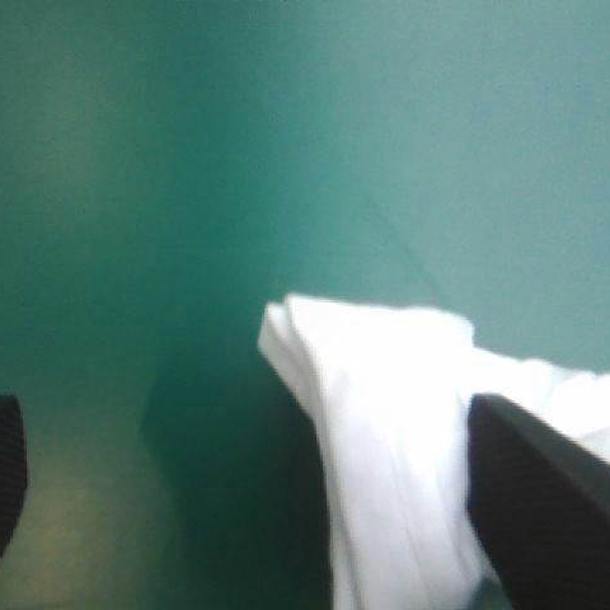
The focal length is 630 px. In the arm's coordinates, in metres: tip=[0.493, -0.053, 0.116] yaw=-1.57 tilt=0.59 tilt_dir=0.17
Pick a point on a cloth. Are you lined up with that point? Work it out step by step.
Cloth: at (384, 380)
Spot straight below the gripper: (267, 432)
Gap right in the image: about 0.026 m
Gap up in the image: about 0.010 m
Image right, in the arm's axes = (cos(yaw), sin(yaw)) = (cos(-1.57), sin(-1.57)) = (0.001, -1.000)
Image up, in the arm's axes = (-sin(yaw), cos(yaw)) = (1.000, 0.001)
Move = gap right * image right + gap up * image up = 0.026 * (0.001, -1.000) + 0.010 * (1.000, 0.001) = (0.010, -0.026) m
New position = tip + move = (0.493, -0.053) + (0.010, -0.026) = (0.503, -0.079) m
Distance to move = sqrt(0.010^2 + (-0.026)^2) = 0.028 m
Lined up (within 0.02 m)? 0.028 >= 0.02, so no
